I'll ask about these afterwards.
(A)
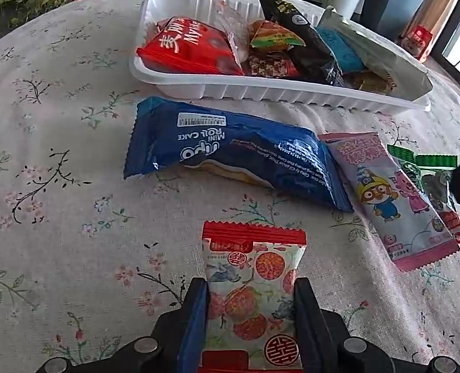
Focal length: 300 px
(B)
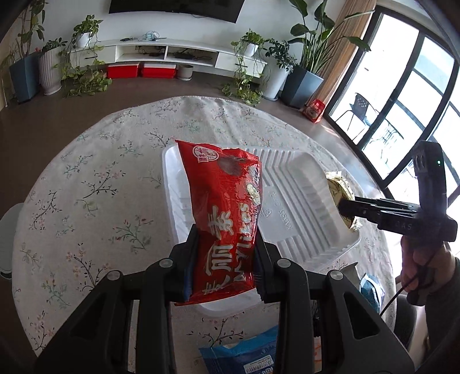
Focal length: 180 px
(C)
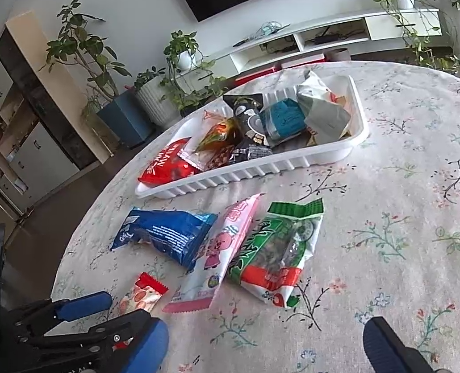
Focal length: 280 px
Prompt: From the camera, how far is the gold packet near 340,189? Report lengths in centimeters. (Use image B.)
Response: 21.2

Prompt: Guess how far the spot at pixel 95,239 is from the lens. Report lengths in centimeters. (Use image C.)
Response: 38.1

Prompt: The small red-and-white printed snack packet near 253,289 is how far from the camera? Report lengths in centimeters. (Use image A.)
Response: 11.1

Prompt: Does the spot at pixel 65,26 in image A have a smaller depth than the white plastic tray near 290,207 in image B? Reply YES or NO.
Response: NO.

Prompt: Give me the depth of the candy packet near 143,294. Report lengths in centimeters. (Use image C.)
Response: 21.1

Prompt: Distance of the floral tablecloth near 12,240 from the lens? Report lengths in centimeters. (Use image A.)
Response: 13.2

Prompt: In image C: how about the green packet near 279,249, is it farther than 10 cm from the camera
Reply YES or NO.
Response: YES.

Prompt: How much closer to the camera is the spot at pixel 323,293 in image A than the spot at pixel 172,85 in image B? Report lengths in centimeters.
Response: 131.4

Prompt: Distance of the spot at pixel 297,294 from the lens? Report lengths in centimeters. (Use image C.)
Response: 15.9

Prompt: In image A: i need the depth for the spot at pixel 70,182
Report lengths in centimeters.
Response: 16.3

